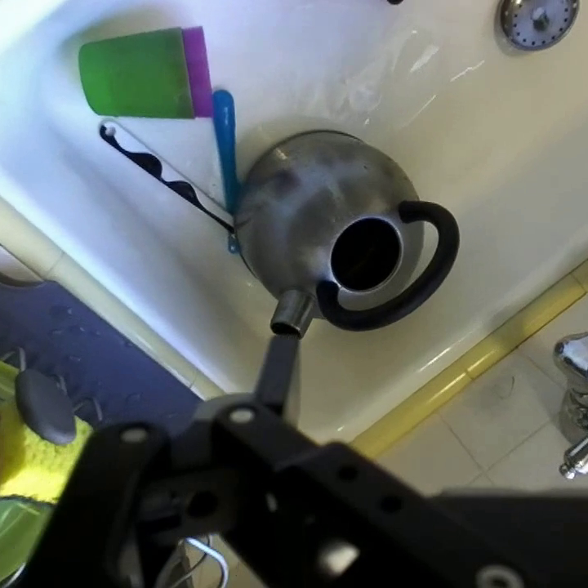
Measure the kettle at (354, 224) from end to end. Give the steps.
Real span: about 18.2 cm
Edges: (249, 268), (418, 198)
Span in the image = sqrt((418 - 249)^2 + (268 - 198)^2) = 183 px
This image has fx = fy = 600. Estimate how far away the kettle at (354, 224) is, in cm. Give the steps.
Distance = focal length * real span / span in the image = 600 * 18.2 / 183 = 59.7 cm
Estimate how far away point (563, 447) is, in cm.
54.0
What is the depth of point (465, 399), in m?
0.625
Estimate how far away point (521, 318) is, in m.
0.632
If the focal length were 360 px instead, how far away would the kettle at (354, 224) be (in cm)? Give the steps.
Distance = focal length * real span / span in the image = 360 * 18.2 / 183 = 35.8 cm
